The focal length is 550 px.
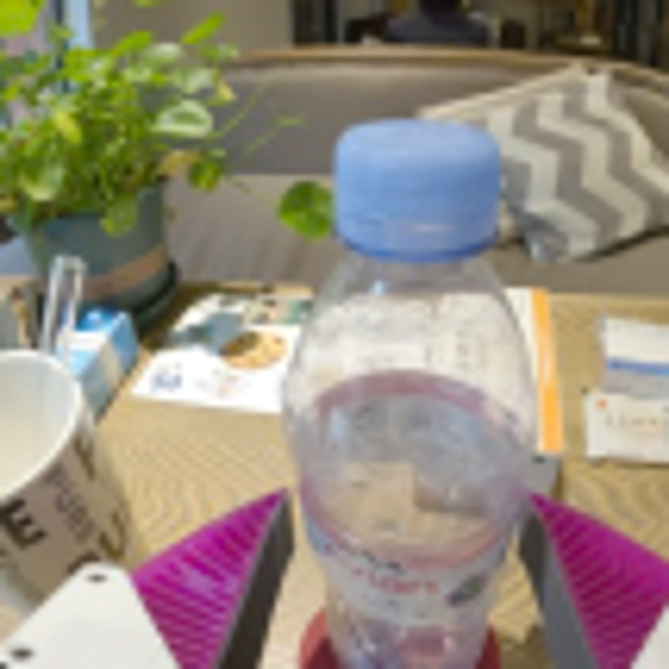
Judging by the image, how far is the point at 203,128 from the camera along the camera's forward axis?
13.41 inches

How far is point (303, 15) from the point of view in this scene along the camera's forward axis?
3.328 m

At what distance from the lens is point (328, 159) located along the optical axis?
1.340 meters

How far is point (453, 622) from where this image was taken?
140mm

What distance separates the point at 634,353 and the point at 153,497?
335 millimetres

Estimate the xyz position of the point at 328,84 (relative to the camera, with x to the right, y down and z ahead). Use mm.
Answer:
(-29, -614, 1253)

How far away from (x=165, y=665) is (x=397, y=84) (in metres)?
1.321

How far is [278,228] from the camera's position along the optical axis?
3.752 feet

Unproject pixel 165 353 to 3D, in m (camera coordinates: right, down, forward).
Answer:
(-0.137, 0.016, 0.426)

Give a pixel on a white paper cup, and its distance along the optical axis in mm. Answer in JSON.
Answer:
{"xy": [9, 465], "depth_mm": 210}

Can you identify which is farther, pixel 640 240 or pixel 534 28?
pixel 534 28

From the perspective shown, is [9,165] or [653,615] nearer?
[653,615]

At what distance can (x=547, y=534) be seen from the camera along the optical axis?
121 millimetres

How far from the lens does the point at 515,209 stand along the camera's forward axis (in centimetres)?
101.5

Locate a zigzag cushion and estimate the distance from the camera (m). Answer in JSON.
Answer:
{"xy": [597, 159], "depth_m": 0.966}

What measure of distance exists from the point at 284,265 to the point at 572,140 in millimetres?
632

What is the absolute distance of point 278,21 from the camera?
284.6 cm

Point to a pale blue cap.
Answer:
(422, 190)

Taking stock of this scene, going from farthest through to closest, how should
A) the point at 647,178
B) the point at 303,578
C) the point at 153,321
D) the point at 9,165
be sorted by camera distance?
the point at 647,178 → the point at 153,321 → the point at 9,165 → the point at 303,578

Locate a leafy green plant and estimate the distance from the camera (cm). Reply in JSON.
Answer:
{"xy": [84, 109], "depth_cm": 34.3}

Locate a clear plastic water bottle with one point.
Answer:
[415,472]

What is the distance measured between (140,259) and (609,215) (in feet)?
2.917
